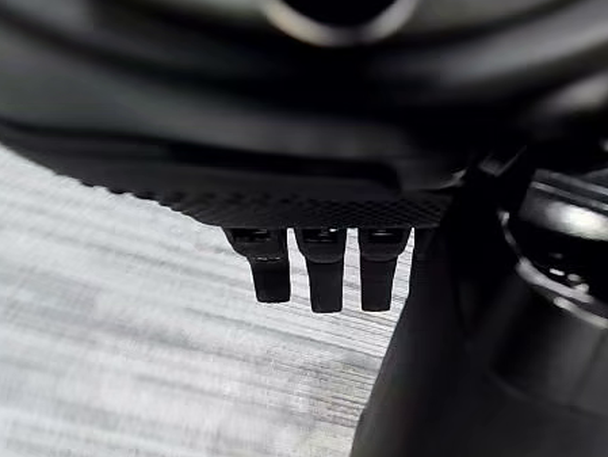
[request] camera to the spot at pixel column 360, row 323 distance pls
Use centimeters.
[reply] 60.1 centimeters
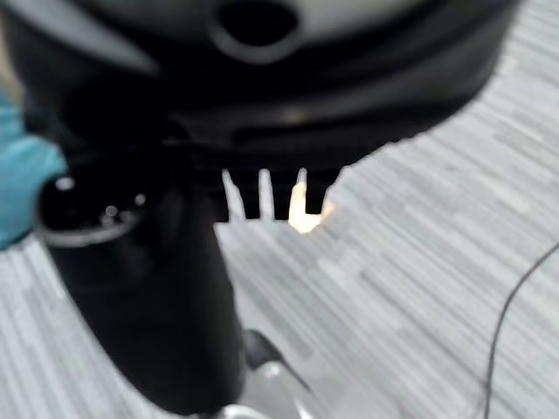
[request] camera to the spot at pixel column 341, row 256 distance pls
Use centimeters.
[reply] 67.4 centimeters
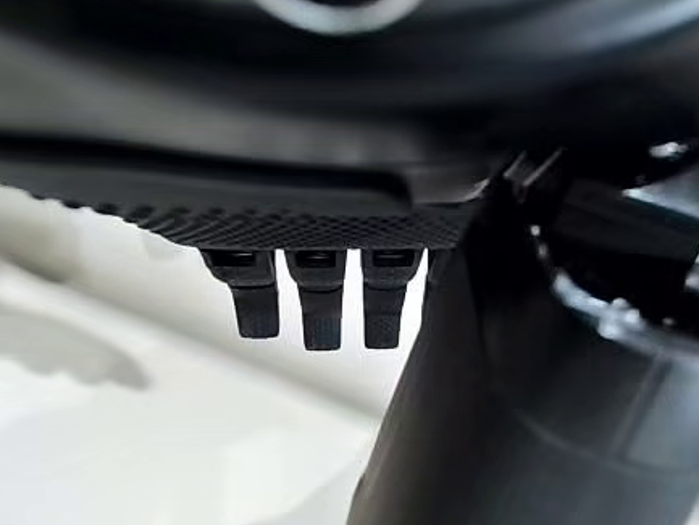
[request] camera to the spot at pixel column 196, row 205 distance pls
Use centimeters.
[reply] 7.1 centimeters
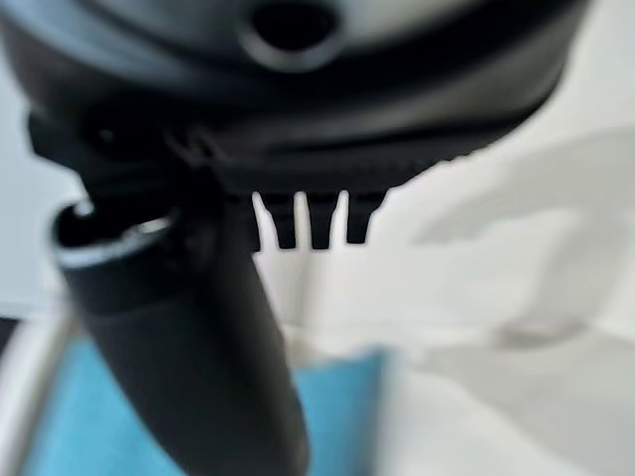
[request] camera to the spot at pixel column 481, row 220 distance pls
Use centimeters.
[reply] 31.4 centimeters
